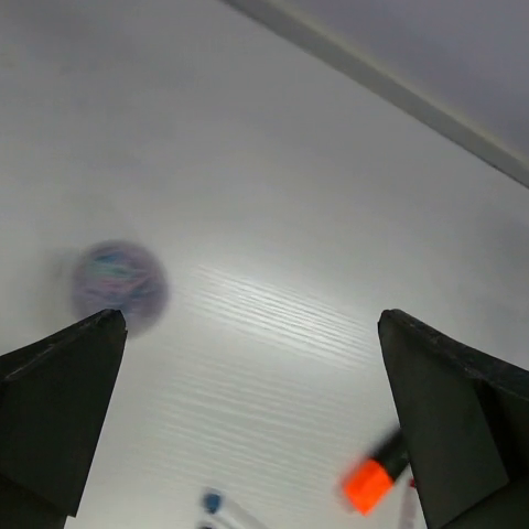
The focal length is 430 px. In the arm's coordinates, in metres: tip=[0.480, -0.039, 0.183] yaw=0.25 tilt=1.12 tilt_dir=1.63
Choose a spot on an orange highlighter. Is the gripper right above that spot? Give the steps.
Orange highlighter: pixel (373, 478)
Where the gripper would land: (170, 338)
Gap right in the image ≈ 0.156 m
Gap up in the image ≈ -0.105 m
Image right, in the arm's axes = (cos(yaw), sin(yaw)) = (cos(0.25), sin(0.25)) = (0.969, 0.247)
Image up, in the arm's axes = (-sin(yaw), cos(yaw)) = (-0.247, 0.969)
Move = gap right · image right + gap up · image up = 0.156 · (0.969, 0.247) + (-0.105) · (-0.247, 0.969) = (0.177, -0.063) m
New position = tip + move = (0.480, -0.039) + (0.177, -0.063) = (0.657, -0.102) m
Length of the move = √(0.177² + (-0.063)²) = 0.188 m
Lined up (within 0.02 m)? 0.188 ≥ 0.02, so no
